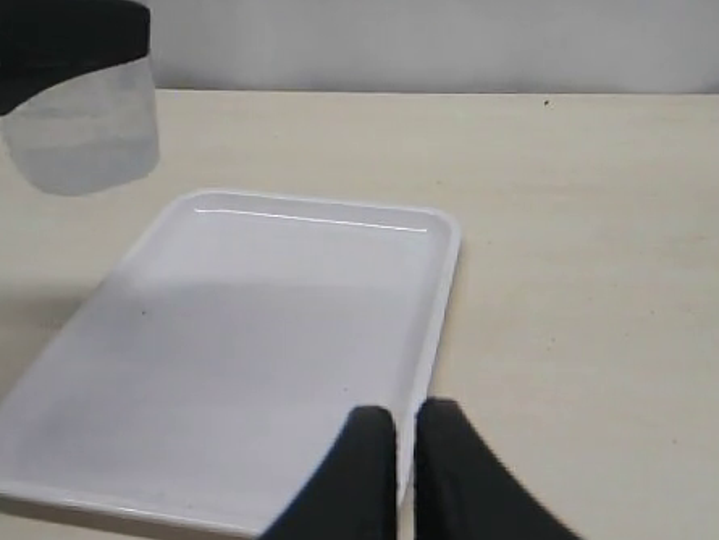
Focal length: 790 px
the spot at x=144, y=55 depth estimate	29.4 cm
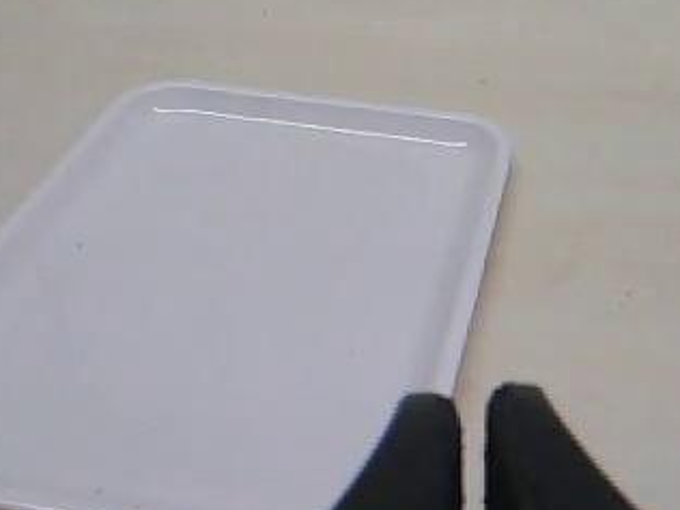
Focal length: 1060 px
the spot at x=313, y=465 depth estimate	33.2 cm
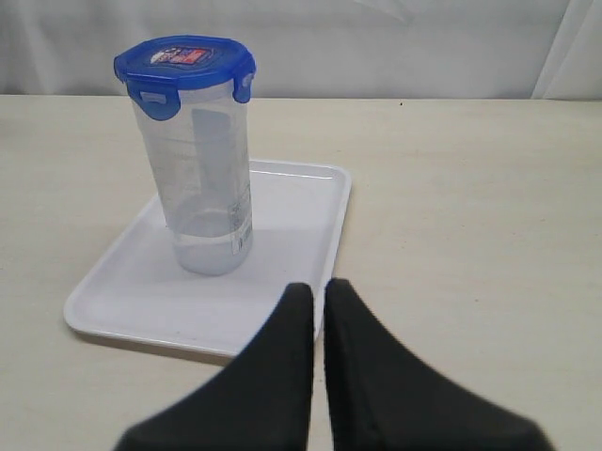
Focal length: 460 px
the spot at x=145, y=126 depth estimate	30.3 cm
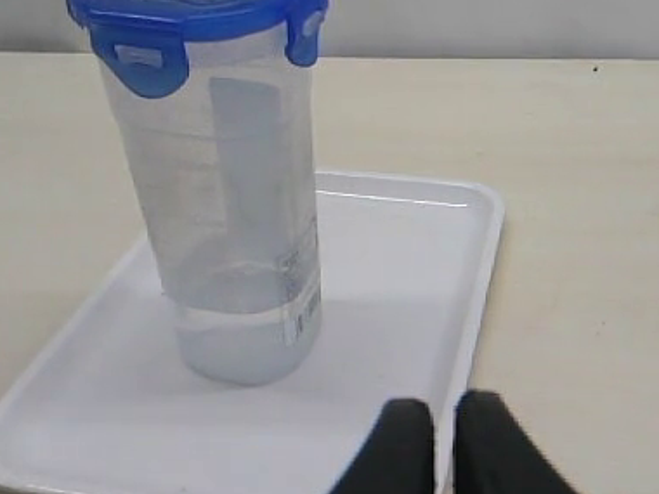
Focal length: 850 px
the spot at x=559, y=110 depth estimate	61.5 cm
